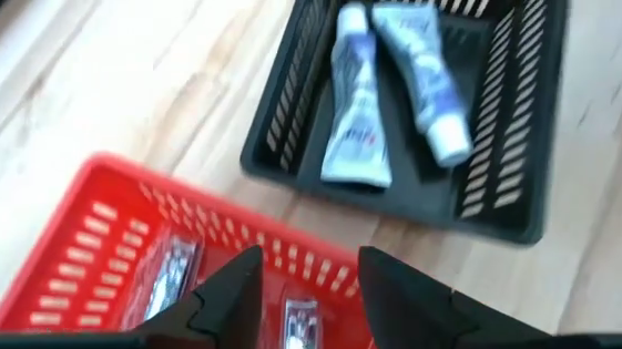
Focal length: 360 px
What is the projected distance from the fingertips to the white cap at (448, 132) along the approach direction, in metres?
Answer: ~0.074 m
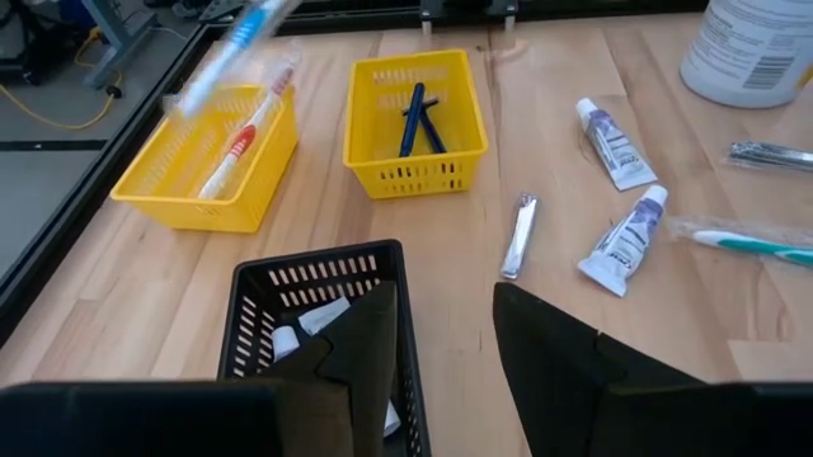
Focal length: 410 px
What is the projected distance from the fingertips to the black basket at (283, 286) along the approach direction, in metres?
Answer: ~0.160 m
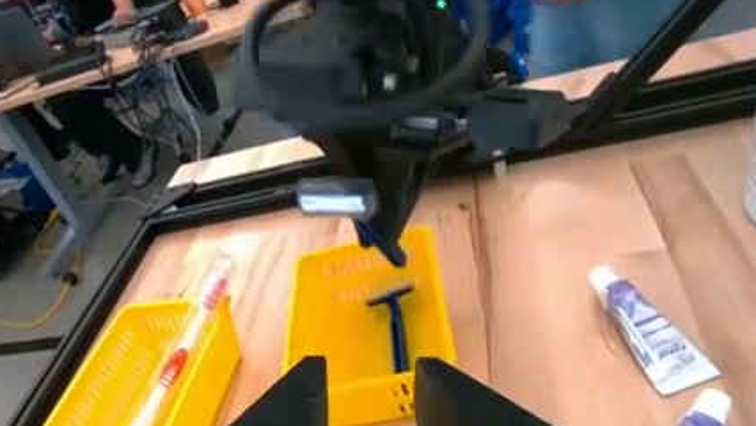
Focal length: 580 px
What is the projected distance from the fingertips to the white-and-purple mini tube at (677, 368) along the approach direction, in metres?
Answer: ~0.214 m
